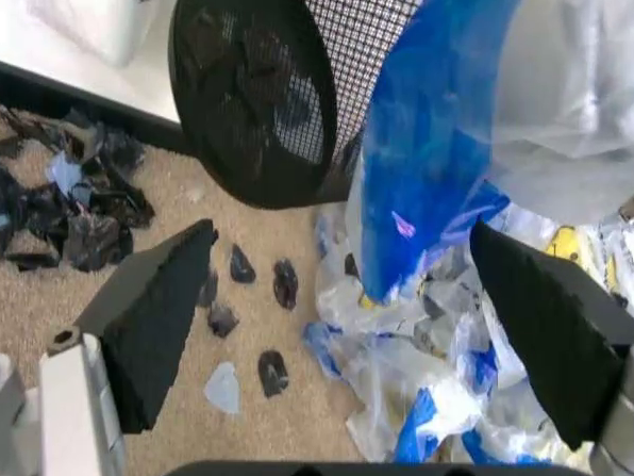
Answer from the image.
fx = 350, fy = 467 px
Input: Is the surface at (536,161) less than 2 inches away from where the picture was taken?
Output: no
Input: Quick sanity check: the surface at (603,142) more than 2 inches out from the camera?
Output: yes
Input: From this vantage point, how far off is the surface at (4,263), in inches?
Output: 14.3
